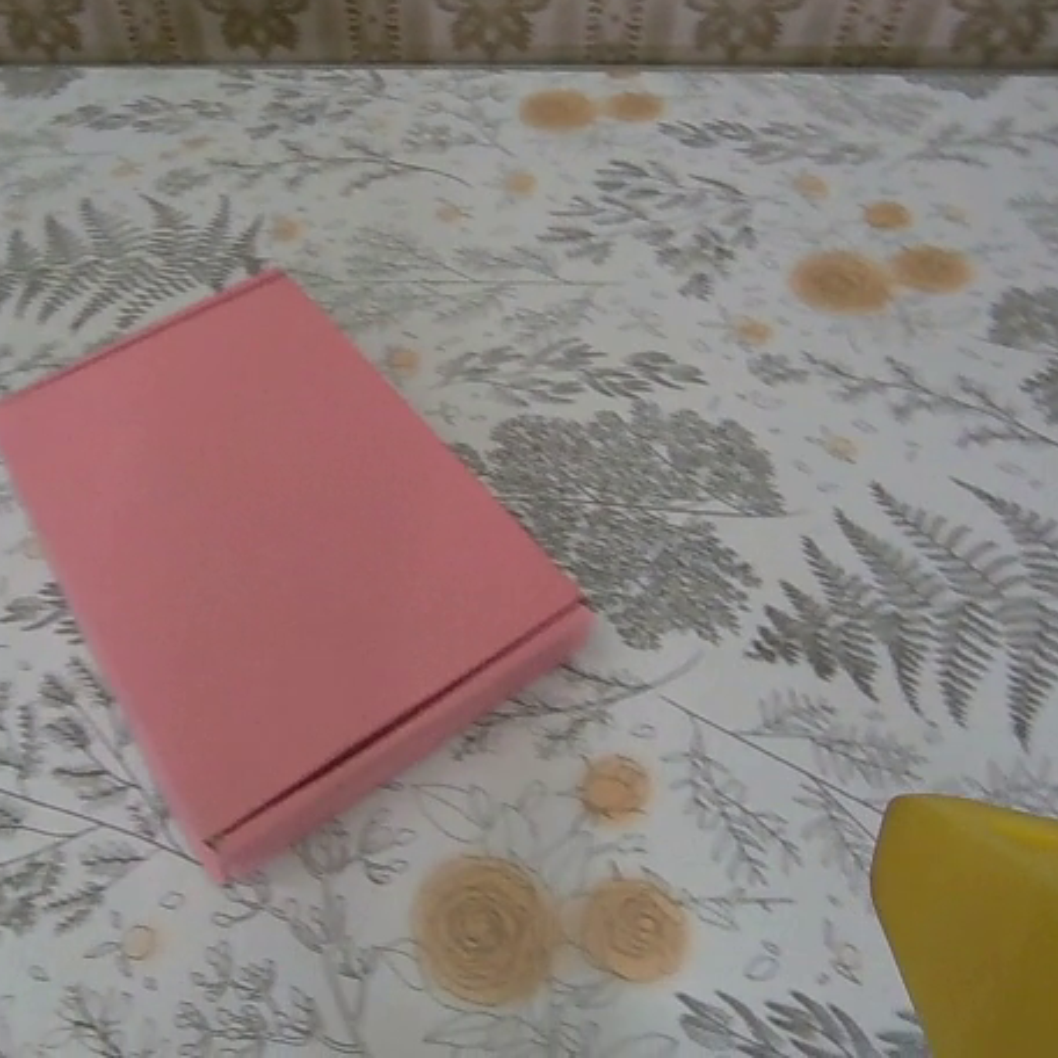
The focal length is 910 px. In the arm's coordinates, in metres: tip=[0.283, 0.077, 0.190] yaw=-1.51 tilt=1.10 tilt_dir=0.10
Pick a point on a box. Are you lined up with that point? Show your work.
Box: pixel (274, 553)
Spot straight below the gripper: (473, 1056)
Error right in the picture ≈ -0.057 m
Error up in the picture ≈ 0.139 m
Picture right, in the arm's axes = (cos(yaw), sin(yaw)) = (cos(-1.51), sin(-1.51)) = (0.061, -0.998)
Picture up, in the arm's axes = (-sin(yaw), cos(yaw)) = (0.998, 0.061)
Move = error right × picture right + error up × picture up = -0.057 × (0.061, -0.998) + 0.139 × (0.998, 0.061) = (0.135, 0.065) m
Goal = tip + move = (0.283, 0.077) + (0.135, 0.065) = (0.418, 0.142) m
Distance to move = √(0.135² + 0.065²) = 0.150 m
Lined up (within 0.02 m)? 0.150 ≥ 0.02, so no
